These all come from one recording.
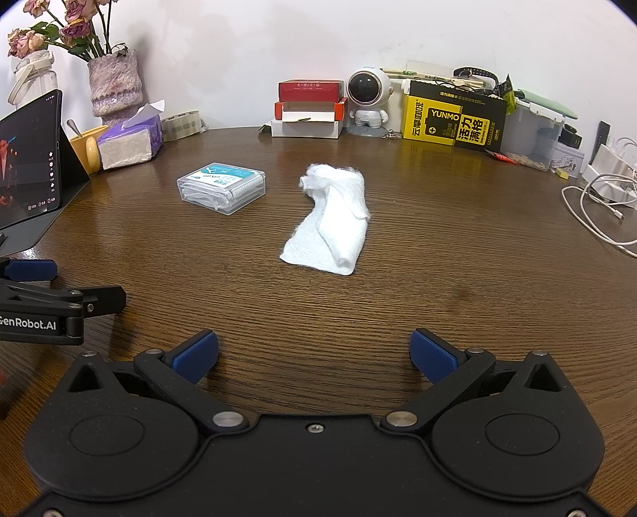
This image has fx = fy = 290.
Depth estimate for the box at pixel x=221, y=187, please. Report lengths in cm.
25.9 cm
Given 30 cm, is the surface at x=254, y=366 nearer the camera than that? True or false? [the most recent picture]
true
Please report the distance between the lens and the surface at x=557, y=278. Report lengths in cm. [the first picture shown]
19.0 cm
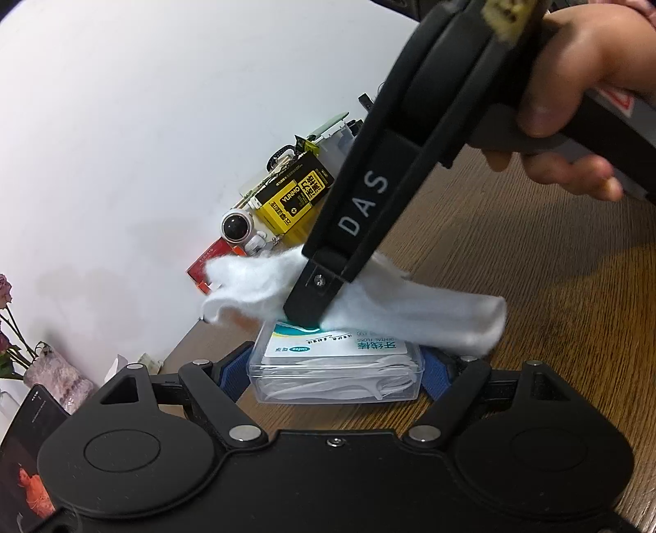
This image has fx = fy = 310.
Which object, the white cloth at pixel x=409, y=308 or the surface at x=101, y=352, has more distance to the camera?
the surface at x=101, y=352
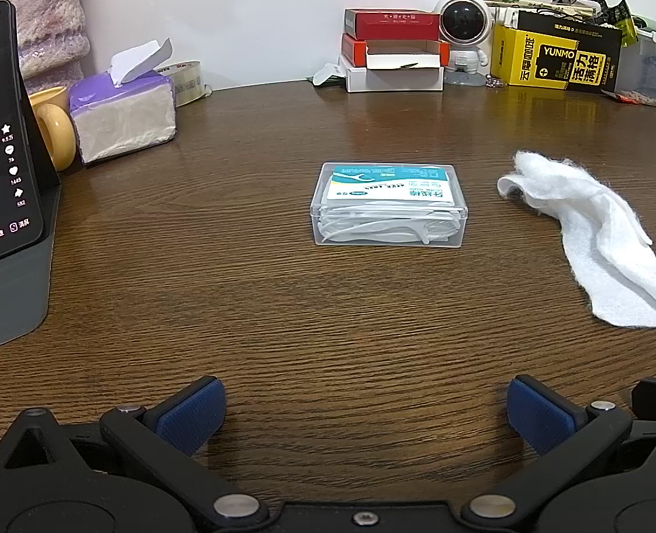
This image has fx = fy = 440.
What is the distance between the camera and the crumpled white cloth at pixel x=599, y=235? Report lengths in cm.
20.2 cm
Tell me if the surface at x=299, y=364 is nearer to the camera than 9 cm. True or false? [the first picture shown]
false
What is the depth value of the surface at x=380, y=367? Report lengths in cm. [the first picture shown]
14.3 cm
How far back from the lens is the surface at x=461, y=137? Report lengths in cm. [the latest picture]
36.1 cm
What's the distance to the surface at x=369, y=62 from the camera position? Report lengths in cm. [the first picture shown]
47.2 cm
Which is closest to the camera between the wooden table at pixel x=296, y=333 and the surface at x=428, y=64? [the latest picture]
the wooden table at pixel x=296, y=333
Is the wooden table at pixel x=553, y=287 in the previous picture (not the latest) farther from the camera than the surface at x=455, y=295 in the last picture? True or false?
false
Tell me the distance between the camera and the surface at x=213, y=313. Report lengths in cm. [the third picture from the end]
17.2 cm
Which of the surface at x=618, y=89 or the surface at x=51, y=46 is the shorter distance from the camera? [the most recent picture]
the surface at x=51, y=46
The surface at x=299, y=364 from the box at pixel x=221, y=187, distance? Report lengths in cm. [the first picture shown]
18.3 cm
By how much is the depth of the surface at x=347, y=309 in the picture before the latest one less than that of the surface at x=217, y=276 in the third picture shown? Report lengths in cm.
9.1 cm
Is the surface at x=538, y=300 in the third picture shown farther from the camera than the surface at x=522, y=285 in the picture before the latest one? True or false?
true
